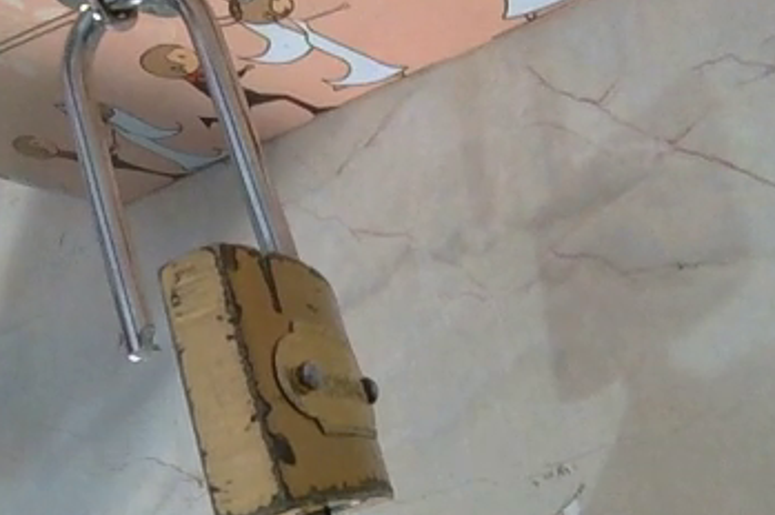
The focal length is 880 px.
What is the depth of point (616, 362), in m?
0.113
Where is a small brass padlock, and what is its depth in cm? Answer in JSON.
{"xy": [283, 396], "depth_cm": 8.1}
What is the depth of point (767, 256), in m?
0.101
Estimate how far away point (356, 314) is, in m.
0.155
